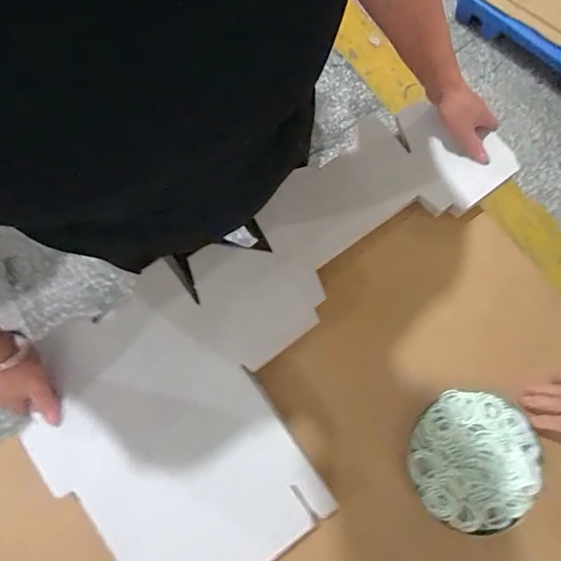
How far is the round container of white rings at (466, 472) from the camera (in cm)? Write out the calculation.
Endpoints: (474, 391), (475, 536)
True span ≈ 18.2 cm
Apparent span = √((475 - 474)² + (536 - 391)²) = 145 px
Focal length ≈ 420 px
Depth = focal length · true span / apparent span = 420 · 18.2 / 145 = 52.7 cm
